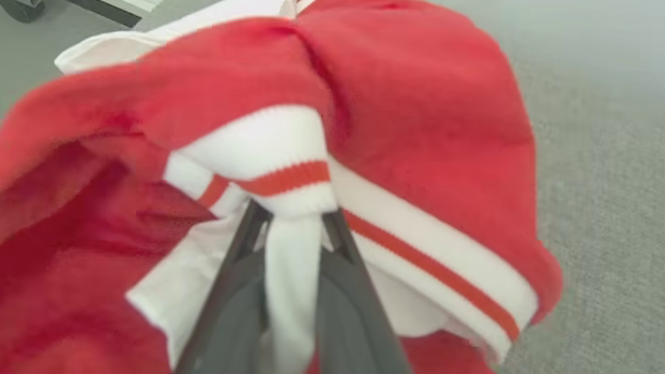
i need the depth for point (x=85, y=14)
0.689 meters
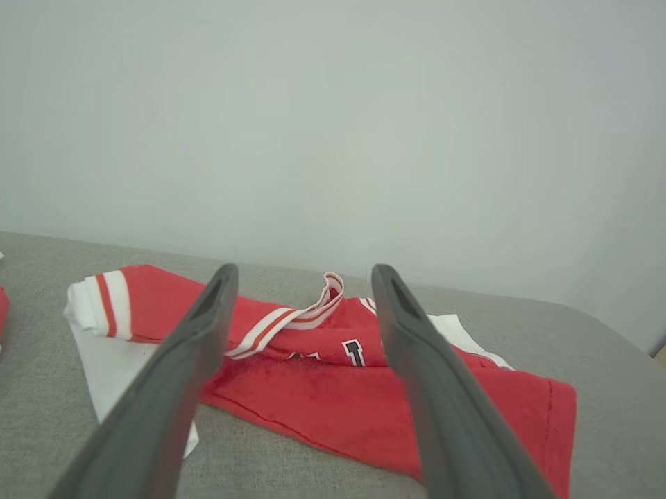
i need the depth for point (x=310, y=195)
0.578 meters
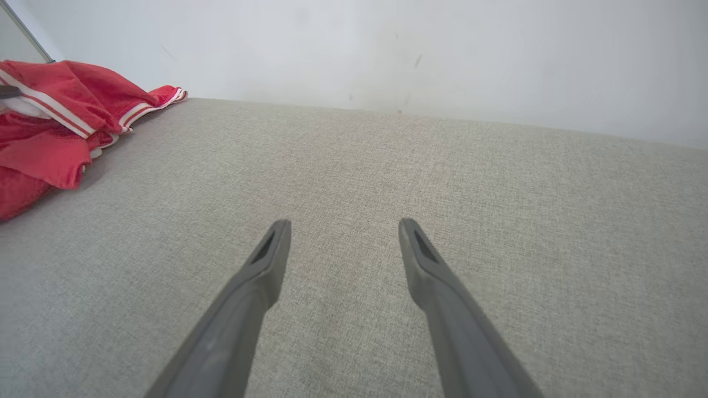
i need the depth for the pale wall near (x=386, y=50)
0.416 meters
